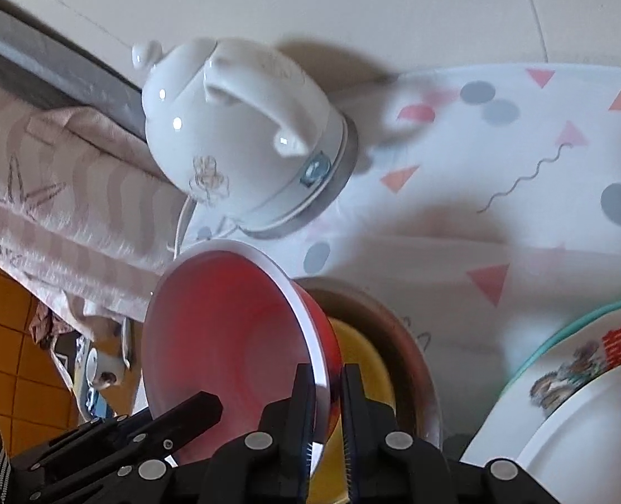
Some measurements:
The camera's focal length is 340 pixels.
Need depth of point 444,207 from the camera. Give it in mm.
217 millimetres
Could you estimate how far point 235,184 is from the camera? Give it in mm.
251 millimetres
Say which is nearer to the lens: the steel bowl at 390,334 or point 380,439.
point 380,439
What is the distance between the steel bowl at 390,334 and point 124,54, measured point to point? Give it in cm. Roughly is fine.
44 centimetres
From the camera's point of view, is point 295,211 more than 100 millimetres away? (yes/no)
yes
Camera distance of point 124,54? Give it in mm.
332 millimetres
